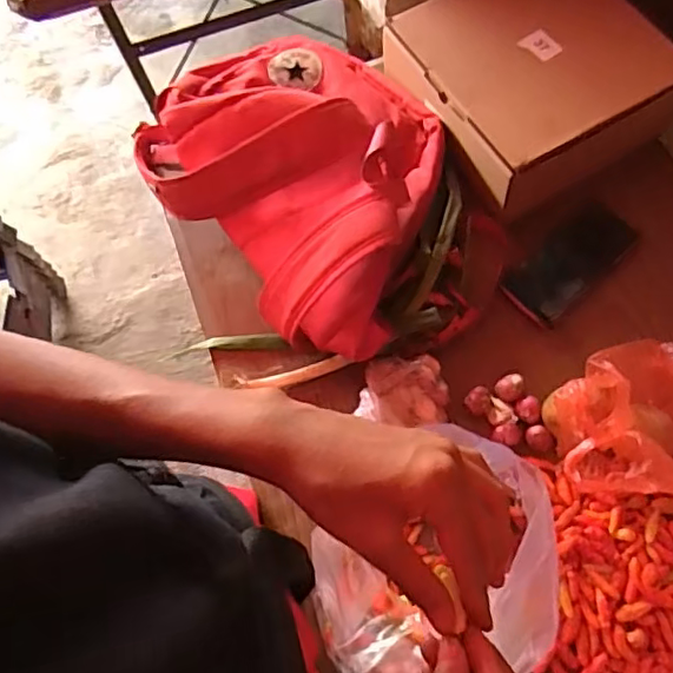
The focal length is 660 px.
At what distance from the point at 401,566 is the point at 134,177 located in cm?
154.8

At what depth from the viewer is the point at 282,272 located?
0.655 meters

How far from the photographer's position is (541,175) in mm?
688

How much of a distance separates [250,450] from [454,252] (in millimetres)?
445

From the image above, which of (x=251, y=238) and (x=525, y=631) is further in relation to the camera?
(x=251, y=238)

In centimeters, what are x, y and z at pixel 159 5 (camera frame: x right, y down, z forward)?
(-51.7, -97.6, 193.6)

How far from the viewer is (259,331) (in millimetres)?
756

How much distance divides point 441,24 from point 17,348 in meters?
0.624

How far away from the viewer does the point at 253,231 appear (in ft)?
2.367

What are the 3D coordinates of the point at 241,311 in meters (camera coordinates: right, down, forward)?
(-0.108, -0.029, 0.763)

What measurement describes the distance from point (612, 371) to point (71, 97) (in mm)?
1726

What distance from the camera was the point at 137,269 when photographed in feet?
5.266

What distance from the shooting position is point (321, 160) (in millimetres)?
678

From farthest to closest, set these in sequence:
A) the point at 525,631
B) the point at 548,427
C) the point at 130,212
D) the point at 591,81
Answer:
the point at 130,212, the point at 591,81, the point at 548,427, the point at 525,631

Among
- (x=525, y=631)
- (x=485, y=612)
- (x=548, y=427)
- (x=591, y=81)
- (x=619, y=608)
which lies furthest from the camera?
(x=591, y=81)

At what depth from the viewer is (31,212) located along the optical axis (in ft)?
5.581

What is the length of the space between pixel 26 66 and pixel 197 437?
6.312 feet

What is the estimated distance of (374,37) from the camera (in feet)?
3.086

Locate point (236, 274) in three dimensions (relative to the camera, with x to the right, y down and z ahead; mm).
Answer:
(-116, -74, 777)

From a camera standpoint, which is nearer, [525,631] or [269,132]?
[525,631]

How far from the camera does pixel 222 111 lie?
28.23 inches

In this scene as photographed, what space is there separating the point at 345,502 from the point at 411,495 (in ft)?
0.105

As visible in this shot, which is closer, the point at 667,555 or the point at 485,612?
the point at 485,612
